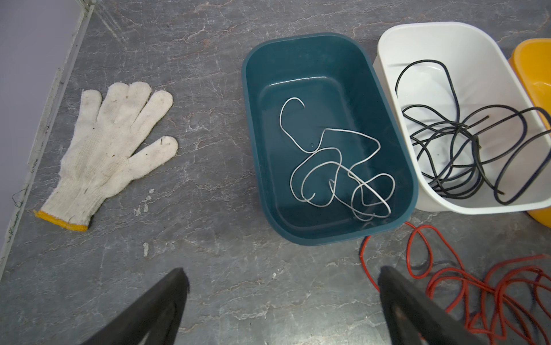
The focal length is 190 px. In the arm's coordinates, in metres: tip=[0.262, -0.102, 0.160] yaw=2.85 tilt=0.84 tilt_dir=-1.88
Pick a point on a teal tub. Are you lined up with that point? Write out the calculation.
Teal tub: pixel (298, 59)
Going straight down, the gripper lands at: (273, 263)
Error right in the picture: about 0.034 m
Error up in the picture: about 0.257 m
Picture right, in the arm's axes = (cos(yaw), sin(yaw)) = (cos(2.85), sin(2.85)) = (-0.958, 0.287)
Picture up, in the arm's axes = (-sin(yaw), cos(yaw)) = (-0.287, -0.958)
Move = error right * picture right + error up * picture up = 0.034 * (-0.958, 0.287) + 0.257 * (-0.287, -0.958) = (-0.106, -0.236) m
Target = tip + move = (0.262, -0.102) + (-0.106, -0.236) = (0.156, -0.338) m
Length of the move = sqrt((-0.106)^2 + (-0.236)^2) = 0.259 m
Lined up (within 0.02 m)? 0.259 >= 0.02, so no
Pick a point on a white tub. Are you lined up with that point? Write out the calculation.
White tub: pixel (447, 39)
Going straight down, the gripper lands at: (273, 263)
Error right in the picture: about 0.250 m
Error up in the picture: about 0.281 m
Picture right, in the arm's axes = (cos(yaw), sin(yaw)) = (cos(2.85), sin(2.85)) = (-0.958, 0.287)
Picture up, in the arm's axes = (-sin(yaw), cos(yaw)) = (-0.287, -0.958)
Move = error right * picture right + error up * picture up = 0.250 * (-0.958, 0.287) + 0.281 * (-0.287, -0.958) = (-0.320, -0.197) m
Target = tip + move = (0.262, -0.102) + (-0.320, -0.197) = (-0.058, -0.299) m
Length of the move = sqrt((-0.320)^2 + (-0.197)^2) = 0.376 m
Lined up (within 0.02 m)? 0.376 >= 0.02, so no
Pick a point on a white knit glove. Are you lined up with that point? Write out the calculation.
White knit glove: pixel (110, 140)
Going straight down, the gripper lands at: (273, 263)
Error right in the picture: about -0.234 m
Error up in the picture: about 0.151 m
Picture right, in the arm's axes = (cos(yaw), sin(yaw)) = (cos(2.85), sin(2.85)) = (-0.958, 0.287)
Picture up, in the arm's axes = (-sin(yaw), cos(yaw)) = (-0.287, -0.958)
Move = error right * picture right + error up * picture up = -0.234 * (-0.958, 0.287) + 0.151 * (-0.287, -0.958) = (0.181, -0.212) m
Target = tip + move = (0.262, -0.102) + (0.181, -0.212) = (0.443, -0.314) m
Length of the move = sqrt(0.181^2 + (-0.212)^2) = 0.279 m
Lined up (within 0.02 m)? 0.279 >= 0.02, so no
